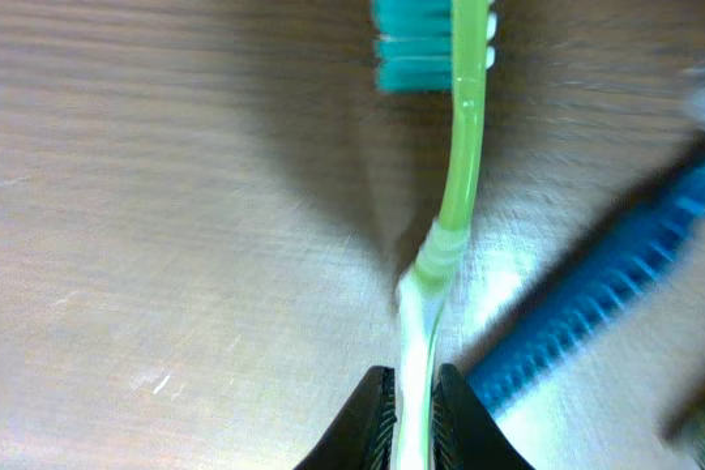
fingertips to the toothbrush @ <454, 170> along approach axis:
0.5 inches.
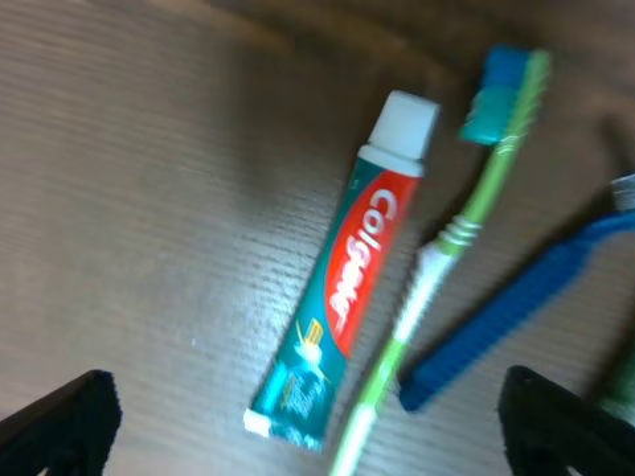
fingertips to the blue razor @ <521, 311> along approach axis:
2.3 inches.
